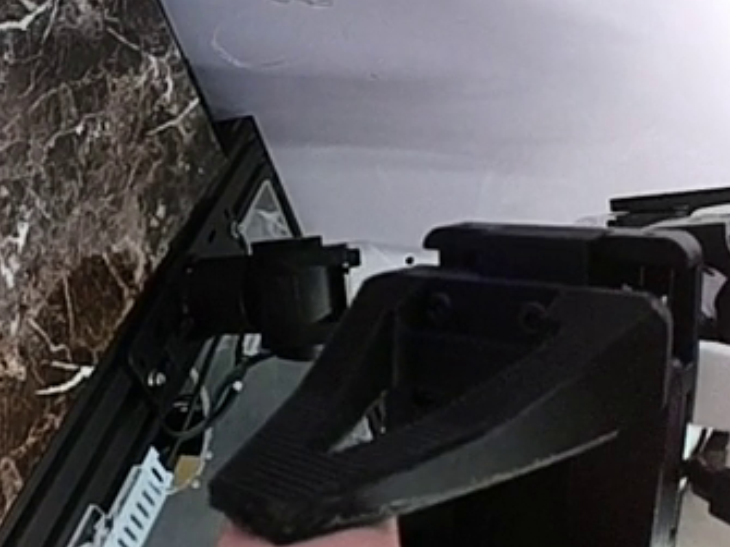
Q: How far from the camera would you say the spot at pixel (151, 478) is?
A: Depth: 0.534 meters.
Q: Does the gap between the lens and the spot at pixel (611, 55) exceed 1.1 meters? (yes/no)
A: no
Q: How far is the spot at pixel (476, 40) away from the spot at pixel (151, 478)?
A: Around 0.453 meters.
Q: Is it the spot at pixel (312, 73) or the spot at pixel (35, 532) that's closer to the camera?
A: Looks like the spot at pixel (35, 532).
Q: In this picture, how far from the camera is the spot at pixel (476, 40)?
A: About 0.634 meters.
